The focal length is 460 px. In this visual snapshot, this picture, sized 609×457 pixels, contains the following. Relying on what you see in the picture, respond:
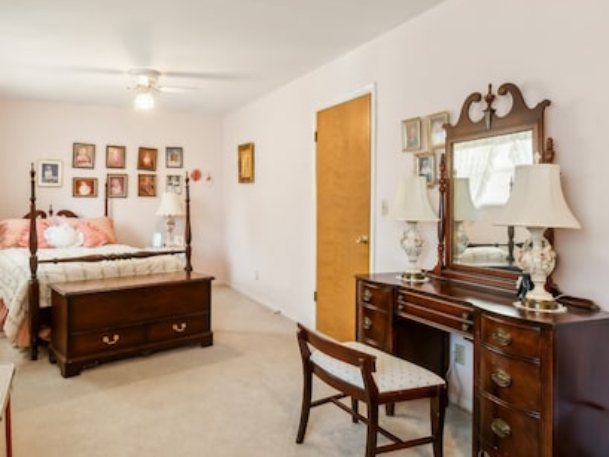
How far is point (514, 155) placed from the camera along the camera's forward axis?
8.44 ft

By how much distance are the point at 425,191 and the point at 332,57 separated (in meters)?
1.67

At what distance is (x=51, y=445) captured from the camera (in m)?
2.17

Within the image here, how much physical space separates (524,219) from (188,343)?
2656mm

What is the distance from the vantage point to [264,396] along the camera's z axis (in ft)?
9.61

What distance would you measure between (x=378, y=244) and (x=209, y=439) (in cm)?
188

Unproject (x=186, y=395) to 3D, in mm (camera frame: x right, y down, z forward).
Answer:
(-762, 1073, 2882)

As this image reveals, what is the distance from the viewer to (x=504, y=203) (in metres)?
2.62

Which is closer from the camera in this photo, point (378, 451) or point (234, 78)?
point (378, 451)

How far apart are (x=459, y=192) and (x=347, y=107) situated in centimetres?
140

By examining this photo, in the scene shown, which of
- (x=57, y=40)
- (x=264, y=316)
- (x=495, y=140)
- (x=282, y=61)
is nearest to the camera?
(x=495, y=140)

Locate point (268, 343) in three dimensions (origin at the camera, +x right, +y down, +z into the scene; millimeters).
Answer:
(-326, 1001, 4016)

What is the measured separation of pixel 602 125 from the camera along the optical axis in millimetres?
2226

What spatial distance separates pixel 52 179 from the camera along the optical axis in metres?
5.23

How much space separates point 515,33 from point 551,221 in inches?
43.2

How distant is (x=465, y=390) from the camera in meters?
2.95

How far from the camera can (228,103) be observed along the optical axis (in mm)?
5601

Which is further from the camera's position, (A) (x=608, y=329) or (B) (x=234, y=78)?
(B) (x=234, y=78)

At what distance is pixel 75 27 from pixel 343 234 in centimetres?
261

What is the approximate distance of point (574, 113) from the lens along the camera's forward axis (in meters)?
2.33

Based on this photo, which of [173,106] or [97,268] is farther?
[173,106]

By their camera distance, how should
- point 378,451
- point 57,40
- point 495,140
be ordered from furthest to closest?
point 57,40 > point 495,140 > point 378,451

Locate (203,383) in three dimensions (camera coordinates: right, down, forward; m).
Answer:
(-0.70, 1.06, 3.08)
